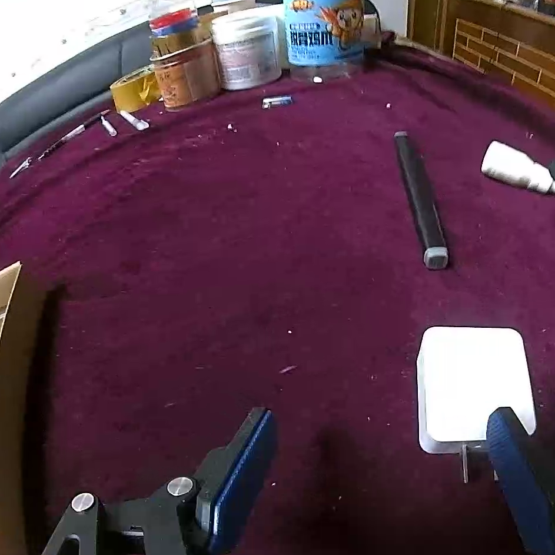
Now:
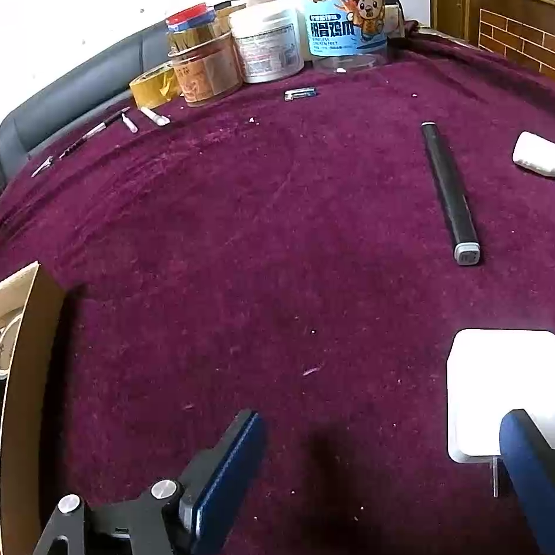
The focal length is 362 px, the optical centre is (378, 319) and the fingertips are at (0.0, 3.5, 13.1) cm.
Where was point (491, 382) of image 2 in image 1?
[462, 376]
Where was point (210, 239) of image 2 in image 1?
[191, 242]
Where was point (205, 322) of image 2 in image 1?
[186, 322]
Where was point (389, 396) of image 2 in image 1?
[363, 391]
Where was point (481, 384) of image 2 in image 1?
[452, 378]
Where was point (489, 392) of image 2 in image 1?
[461, 387]
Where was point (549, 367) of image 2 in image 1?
[514, 362]
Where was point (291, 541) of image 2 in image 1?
[273, 532]
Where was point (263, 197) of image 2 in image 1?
[242, 202]
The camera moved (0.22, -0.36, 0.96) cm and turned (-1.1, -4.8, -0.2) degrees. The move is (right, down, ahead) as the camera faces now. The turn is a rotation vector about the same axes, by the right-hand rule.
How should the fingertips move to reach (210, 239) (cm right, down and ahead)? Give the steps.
Match in image 1: (191, 242)
Lens distortion: too large to triangulate
Estimated depth: about 21.3 cm
Right of the camera: about -10.9 cm
Down from the camera: about -5.2 cm
Offset = (right, down, depth) - fingertips = (-10.9, -5.2, 21.3) - (0.0, 3.5, 13.1) = (-10.9, -8.7, 8.2) cm
Is that point where the fingertips would close? no
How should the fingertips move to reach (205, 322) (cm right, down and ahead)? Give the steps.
Match in image 1: (186, 322)
Lens distortion: too large to triangulate
Estimated depth: about 17.7 cm
Right of the camera: about -9.2 cm
Down from the camera: about 0.1 cm
Offset = (right, down, depth) - fingertips = (-9.2, 0.1, 17.7) - (0.0, 3.5, 13.1) = (-9.2, -3.4, 4.6) cm
Is that point where the fingertips would close? no
